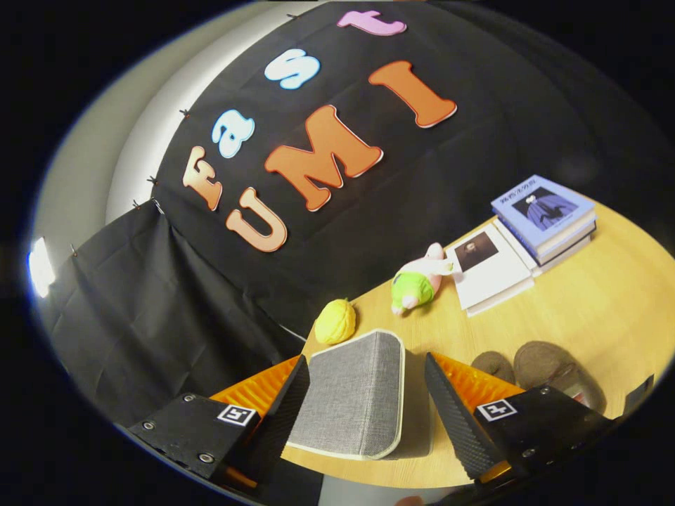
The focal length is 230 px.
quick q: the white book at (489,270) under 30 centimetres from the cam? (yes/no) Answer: no
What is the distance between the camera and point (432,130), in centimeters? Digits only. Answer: 58.4
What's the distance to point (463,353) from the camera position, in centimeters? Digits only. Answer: 34.5
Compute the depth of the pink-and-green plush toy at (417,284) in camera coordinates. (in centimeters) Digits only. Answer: 49.5
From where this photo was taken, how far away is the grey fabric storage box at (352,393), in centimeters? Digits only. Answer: 25.3
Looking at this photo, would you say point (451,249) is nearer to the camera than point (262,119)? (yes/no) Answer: yes
